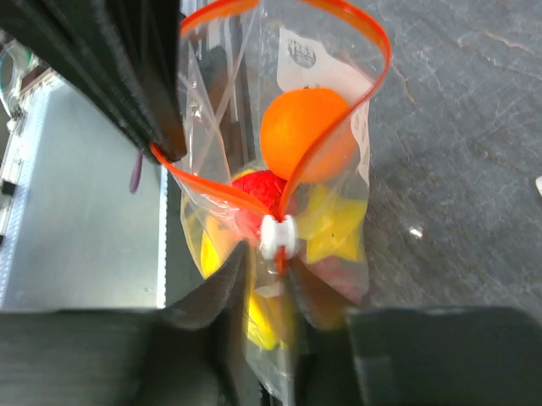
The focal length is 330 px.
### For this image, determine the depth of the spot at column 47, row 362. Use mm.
31

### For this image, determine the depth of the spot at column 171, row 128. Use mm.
131

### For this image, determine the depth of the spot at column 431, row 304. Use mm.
265

